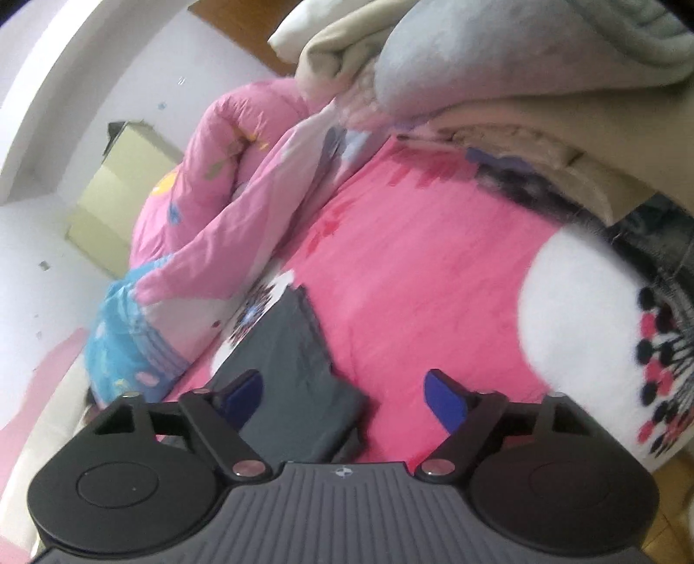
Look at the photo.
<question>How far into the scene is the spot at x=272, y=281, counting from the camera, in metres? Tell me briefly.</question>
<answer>The distance between the lens and the spot at x=272, y=281 is 0.559 m.</answer>
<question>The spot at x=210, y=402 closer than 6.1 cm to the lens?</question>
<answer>no</answer>
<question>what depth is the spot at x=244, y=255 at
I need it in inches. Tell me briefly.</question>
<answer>Along the camera's viewing axis, the spot at x=244, y=255 is 21.2 in out.</answer>
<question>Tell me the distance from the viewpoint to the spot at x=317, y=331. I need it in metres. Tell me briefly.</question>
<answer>The spot at x=317, y=331 is at a depth of 0.294 m.</answer>
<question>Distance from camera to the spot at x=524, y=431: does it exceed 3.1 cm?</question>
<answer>yes</answer>
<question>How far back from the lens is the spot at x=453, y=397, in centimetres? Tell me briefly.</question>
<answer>The distance between the lens and the spot at x=453, y=397 is 9.5 cm.</answer>
